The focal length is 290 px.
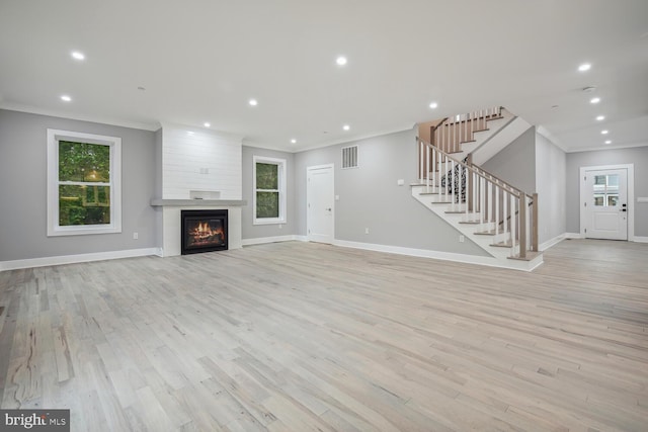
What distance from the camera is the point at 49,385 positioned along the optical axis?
164 centimetres

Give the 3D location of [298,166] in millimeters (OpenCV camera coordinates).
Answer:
(-757, -1454, 8484)

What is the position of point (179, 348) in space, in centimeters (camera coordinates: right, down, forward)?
(-104, 95, 208)

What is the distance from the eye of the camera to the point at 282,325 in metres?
2.49

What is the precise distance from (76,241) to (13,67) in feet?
9.69

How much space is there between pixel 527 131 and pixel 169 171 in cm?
758

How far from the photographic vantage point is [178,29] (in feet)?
9.05

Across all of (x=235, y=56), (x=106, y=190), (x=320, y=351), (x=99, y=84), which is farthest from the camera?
(x=106, y=190)

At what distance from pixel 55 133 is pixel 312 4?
17.4 feet

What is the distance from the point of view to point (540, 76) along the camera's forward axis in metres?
3.72

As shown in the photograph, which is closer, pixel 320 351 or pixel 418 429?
pixel 418 429

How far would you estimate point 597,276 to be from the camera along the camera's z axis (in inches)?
164

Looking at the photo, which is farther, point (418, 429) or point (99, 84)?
point (99, 84)

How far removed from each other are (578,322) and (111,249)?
7.04m

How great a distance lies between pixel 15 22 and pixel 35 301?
108 inches

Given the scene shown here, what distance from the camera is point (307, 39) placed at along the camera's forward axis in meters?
2.93

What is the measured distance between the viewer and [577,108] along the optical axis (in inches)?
196

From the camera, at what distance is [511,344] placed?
213 cm

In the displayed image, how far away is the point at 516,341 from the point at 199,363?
2.27 m

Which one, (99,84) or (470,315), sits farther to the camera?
(99,84)

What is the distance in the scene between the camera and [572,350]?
6.71 feet

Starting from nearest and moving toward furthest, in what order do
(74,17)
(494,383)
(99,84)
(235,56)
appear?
(494,383)
(74,17)
(235,56)
(99,84)

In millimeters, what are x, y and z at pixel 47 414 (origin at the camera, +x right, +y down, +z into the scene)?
(-1357, 973, 1419)
